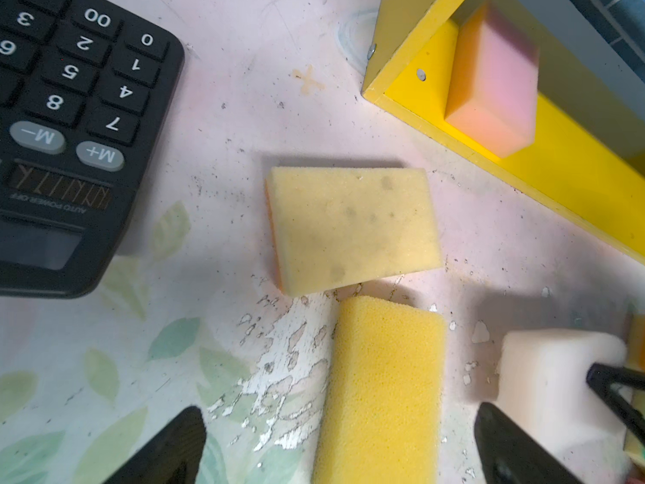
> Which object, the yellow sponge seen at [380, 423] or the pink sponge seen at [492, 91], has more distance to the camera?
I think the pink sponge.
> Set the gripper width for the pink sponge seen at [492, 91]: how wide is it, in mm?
Approximately 73 mm.
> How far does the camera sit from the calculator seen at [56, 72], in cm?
That's 13 cm.
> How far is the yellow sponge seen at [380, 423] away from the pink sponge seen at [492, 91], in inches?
Looks like 9 in.
